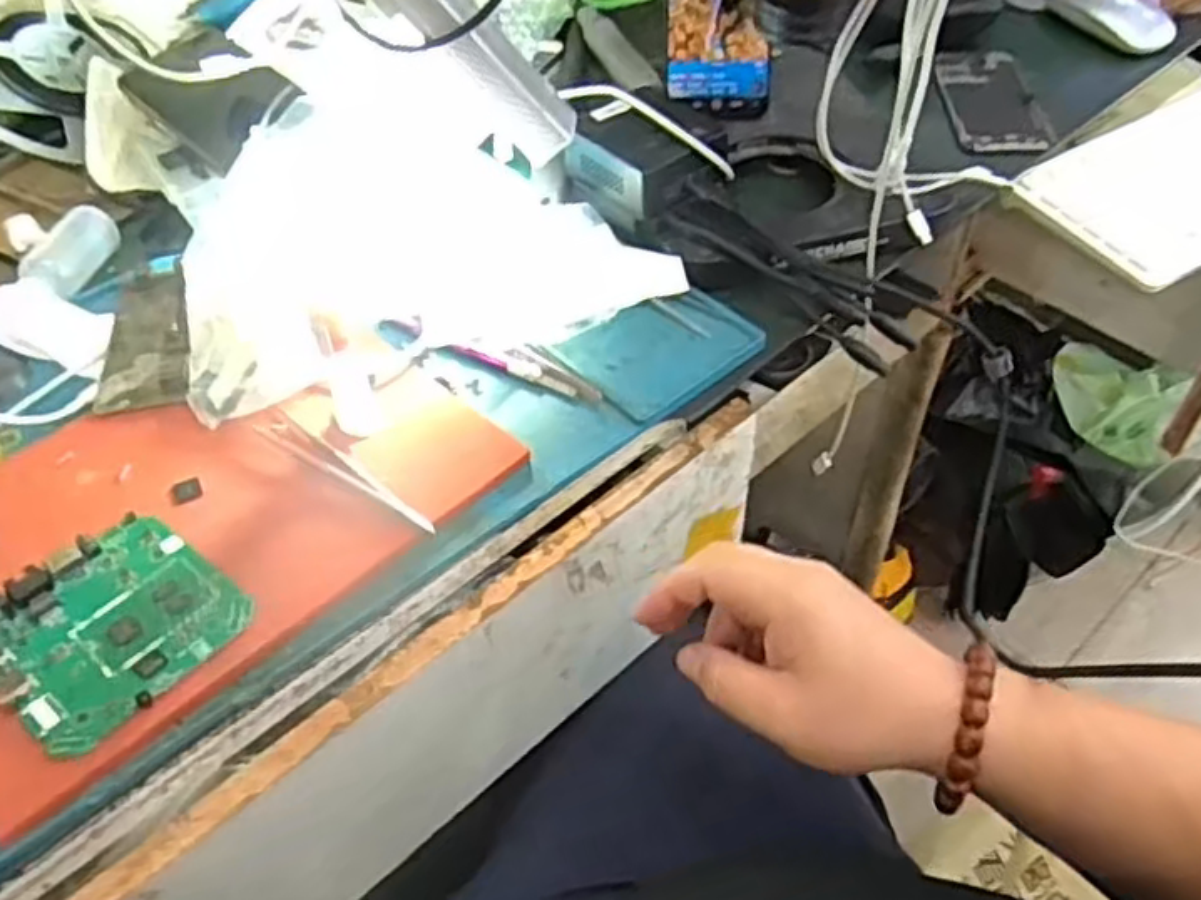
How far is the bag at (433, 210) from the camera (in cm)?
63.3
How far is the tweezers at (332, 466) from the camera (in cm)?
52.1
